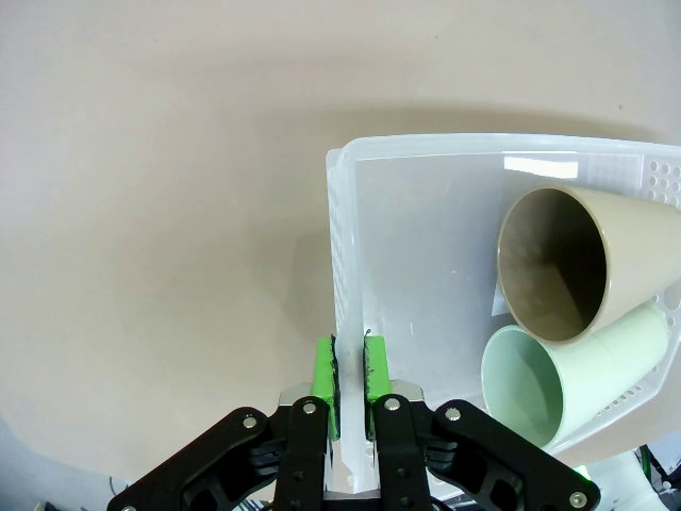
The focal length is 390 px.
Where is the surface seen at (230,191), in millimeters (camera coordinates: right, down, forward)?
(-73, -46, 246)

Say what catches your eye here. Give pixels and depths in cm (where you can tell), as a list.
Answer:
- brown cup (570, 266): 22.2 cm
- mint cup (532, 388): 22.1 cm
- thin basket wall (347, 318)

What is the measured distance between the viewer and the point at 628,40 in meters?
0.204

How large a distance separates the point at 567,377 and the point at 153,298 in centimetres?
28.5

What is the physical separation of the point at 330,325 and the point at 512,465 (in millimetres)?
212

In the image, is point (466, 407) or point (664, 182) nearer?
point (466, 407)

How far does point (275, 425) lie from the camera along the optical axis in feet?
0.342

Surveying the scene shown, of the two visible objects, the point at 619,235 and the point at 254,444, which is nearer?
the point at 254,444

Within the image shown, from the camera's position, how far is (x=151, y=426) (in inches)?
12.90

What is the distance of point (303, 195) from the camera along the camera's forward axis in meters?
0.249

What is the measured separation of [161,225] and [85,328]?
0.134 m

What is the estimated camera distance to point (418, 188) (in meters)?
0.212

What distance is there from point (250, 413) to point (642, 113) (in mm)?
337

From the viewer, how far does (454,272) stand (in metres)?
0.237

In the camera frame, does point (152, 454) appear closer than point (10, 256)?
No

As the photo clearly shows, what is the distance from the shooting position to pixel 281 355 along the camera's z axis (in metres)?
0.295

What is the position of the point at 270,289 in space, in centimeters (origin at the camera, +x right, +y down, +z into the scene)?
(-5.0, 2.0, 27.4)

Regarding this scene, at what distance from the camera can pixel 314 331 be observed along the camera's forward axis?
0.943 ft
